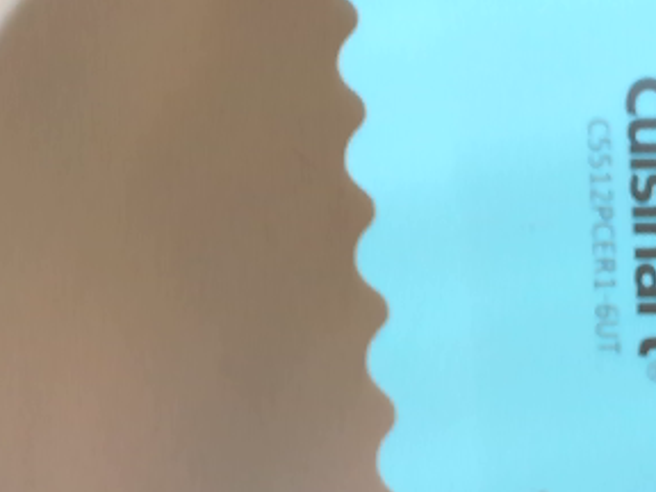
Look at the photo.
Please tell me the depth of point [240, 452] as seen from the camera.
0.199 m
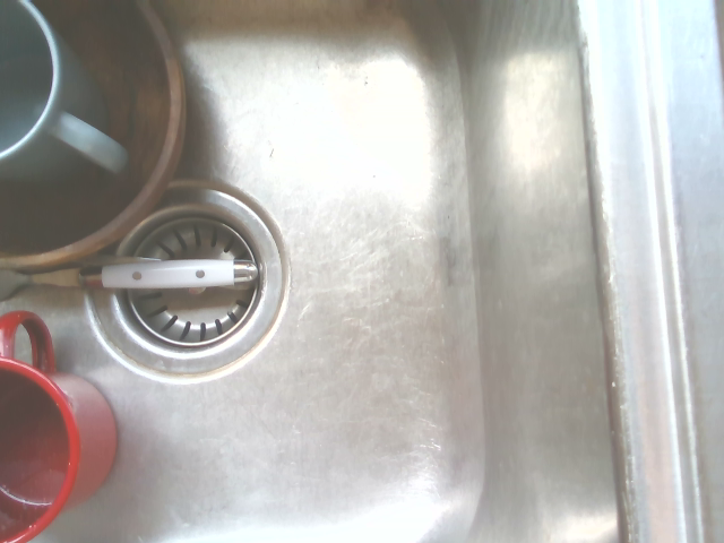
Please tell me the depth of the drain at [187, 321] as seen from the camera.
0.375 m
